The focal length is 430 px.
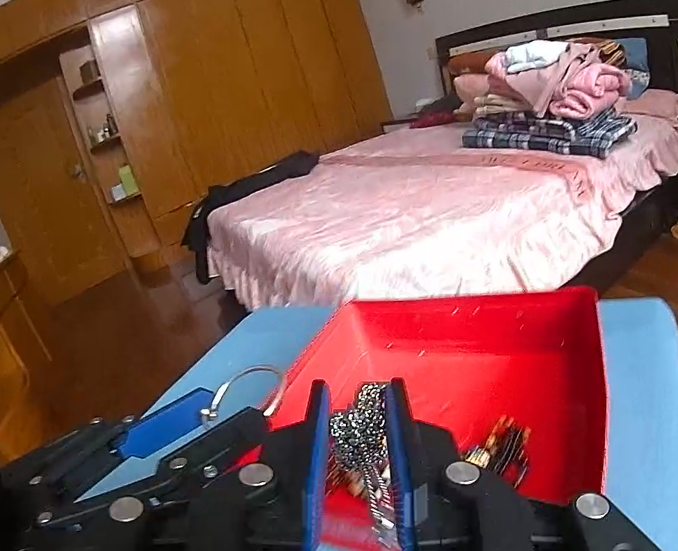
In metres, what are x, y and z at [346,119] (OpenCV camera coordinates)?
(0.056, -1.377, 3.593)

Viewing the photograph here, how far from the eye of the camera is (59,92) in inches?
110.69

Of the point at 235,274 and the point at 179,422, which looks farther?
the point at 235,274

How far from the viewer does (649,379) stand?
0.943 ft

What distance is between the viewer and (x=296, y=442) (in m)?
0.091

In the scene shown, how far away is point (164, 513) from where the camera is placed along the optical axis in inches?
2.70

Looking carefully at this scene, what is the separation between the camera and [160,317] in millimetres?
2338

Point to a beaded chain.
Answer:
(357, 435)

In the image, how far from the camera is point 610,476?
0.746ft

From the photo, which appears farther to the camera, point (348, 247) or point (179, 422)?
point (348, 247)

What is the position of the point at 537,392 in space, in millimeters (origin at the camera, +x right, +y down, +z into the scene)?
(169, 100, 328)

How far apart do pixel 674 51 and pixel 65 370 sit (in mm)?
3548

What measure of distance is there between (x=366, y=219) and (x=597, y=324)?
80.5 centimetres

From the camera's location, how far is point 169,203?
3.060 metres

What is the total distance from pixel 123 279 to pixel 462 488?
3751 millimetres

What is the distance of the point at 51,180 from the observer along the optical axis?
2.979 meters

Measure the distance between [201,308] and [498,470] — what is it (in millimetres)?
2221
